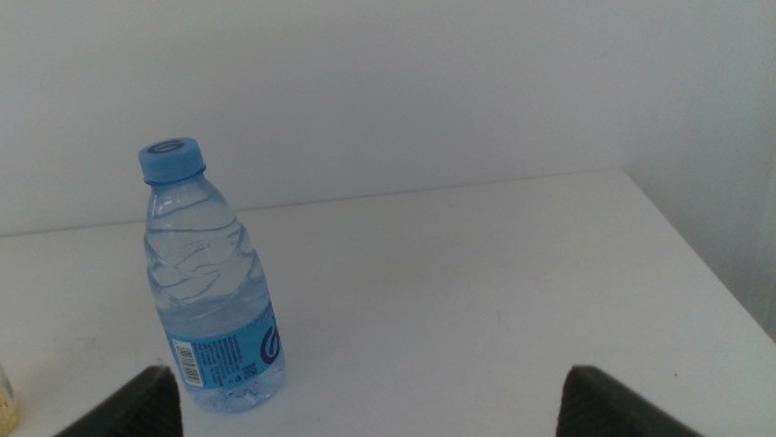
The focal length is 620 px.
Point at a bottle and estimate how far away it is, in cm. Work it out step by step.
Pixel: (206, 279)
Endpoints: (167, 140), (244, 410)
Span in pixels = sqrt((244 - 167)**2 + (410 - 140)**2) = 281 px
Real span ~ 16.7 cm
Distance = focal length * real span / span in pixels = 620 * 16.7 / 281 = 36.8 cm
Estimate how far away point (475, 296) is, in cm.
46.4
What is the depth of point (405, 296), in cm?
47.5
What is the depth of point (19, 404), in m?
0.424
